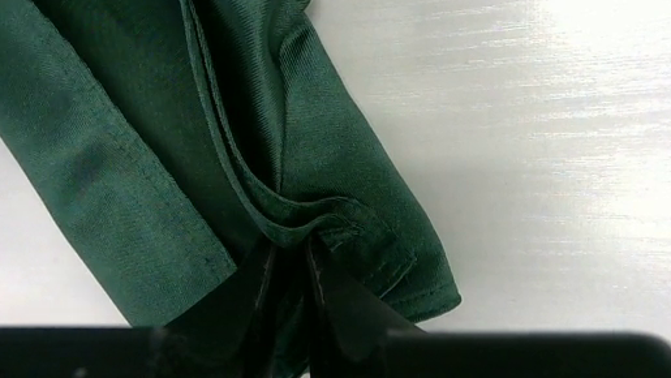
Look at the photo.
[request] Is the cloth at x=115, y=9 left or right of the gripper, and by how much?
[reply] Estimate: 2.0 in to the left.
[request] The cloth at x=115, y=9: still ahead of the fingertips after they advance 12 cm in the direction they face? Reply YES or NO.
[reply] NO
